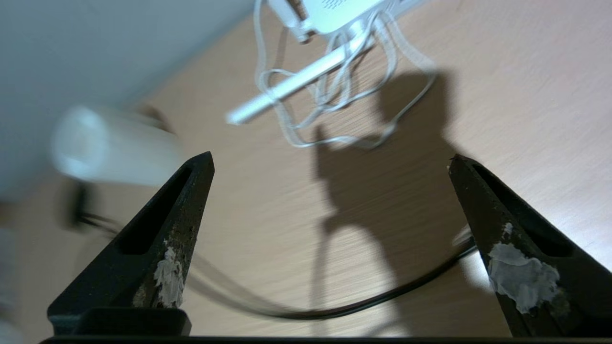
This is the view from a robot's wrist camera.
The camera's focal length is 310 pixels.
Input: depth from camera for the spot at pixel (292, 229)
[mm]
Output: It's roughly 311 millimetres from the lens.
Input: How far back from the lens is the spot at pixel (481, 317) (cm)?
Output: It's roughly 23.2 centimetres from the lens.
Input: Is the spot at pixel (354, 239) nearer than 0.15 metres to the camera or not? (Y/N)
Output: N
